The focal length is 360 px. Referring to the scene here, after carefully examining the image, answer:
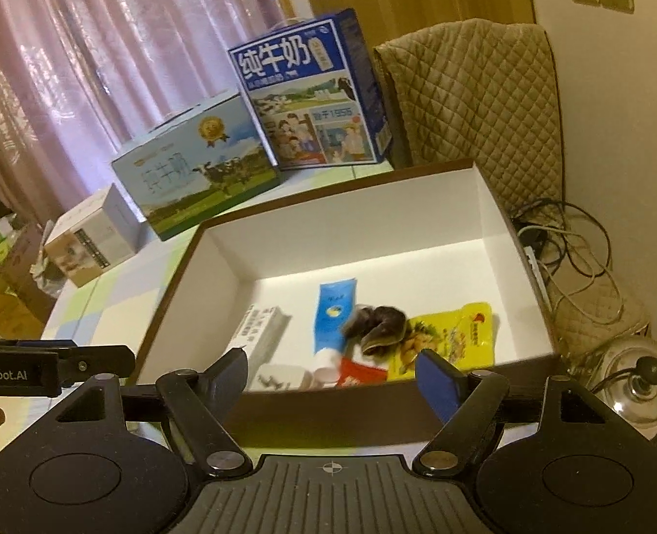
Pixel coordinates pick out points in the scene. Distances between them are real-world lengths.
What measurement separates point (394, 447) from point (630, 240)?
27.36 inches

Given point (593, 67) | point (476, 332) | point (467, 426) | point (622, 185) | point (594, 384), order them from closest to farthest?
1. point (467, 426)
2. point (476, 332)
3. point (594, 384)
4. point (593, 67)
5. point (622, 185)

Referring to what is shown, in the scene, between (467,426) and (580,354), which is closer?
(467,426)

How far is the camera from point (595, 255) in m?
0.707

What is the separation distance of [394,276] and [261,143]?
37.1 centimetres

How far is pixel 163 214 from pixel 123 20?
44.51 inches

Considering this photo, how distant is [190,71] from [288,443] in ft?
5.000

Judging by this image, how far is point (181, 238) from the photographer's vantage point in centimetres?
67.6

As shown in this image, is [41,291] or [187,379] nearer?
[187,379]

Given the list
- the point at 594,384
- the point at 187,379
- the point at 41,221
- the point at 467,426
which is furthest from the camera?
the point at 41,221

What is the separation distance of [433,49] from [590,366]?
622 millimetres

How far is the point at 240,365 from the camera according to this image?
0.116 metres

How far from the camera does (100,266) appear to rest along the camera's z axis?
26.70 inches

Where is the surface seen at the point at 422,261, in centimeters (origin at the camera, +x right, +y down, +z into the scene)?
(11.4, -0.7, 43.2)

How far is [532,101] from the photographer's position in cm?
66.5

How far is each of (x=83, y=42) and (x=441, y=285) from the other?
1654 mm

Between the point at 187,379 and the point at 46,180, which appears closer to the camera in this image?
the point at 187,379

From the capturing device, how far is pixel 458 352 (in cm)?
31.9

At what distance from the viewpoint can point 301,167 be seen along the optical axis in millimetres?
711

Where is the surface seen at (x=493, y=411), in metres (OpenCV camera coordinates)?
(0.037, 0.032, 0.071)

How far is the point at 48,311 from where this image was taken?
1.121 m

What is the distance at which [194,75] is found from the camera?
1.335 metres

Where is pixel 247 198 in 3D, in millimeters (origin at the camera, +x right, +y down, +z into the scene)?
(-157, -133, 691)
